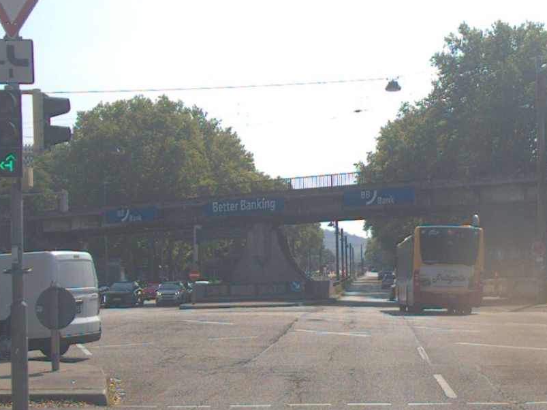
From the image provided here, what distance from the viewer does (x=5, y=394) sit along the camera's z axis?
13263mm

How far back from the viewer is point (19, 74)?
11.2 meters

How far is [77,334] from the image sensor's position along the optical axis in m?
19.9

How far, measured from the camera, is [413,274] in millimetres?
38545

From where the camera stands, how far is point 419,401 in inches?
516

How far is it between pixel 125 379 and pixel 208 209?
56.7m

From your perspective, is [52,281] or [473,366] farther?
[52,281]

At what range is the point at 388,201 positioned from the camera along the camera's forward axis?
6377 cm

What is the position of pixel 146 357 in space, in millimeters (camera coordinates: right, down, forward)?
(-2371, 2727, 20898)

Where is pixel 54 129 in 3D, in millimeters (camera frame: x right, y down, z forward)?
(-2087, -677, 10889)

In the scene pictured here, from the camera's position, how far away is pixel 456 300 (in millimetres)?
38318

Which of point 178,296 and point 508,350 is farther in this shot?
point 178,296

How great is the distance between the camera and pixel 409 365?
18.1 m

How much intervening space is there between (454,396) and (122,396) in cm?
421

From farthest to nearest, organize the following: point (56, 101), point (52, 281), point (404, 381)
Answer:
point (52, 281) > point (404, 381) > point (56, 101)

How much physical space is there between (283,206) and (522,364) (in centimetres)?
5140

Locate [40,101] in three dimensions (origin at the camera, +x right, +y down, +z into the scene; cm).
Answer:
(-223, -95, 1101)

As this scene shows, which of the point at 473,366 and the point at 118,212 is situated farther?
the point at 118,212

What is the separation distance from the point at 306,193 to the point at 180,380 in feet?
175

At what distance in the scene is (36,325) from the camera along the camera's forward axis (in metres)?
19.7

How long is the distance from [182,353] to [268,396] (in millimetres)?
7525

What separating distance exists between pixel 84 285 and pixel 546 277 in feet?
121

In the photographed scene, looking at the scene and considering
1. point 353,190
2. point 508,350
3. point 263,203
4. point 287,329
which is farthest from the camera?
point 263,203
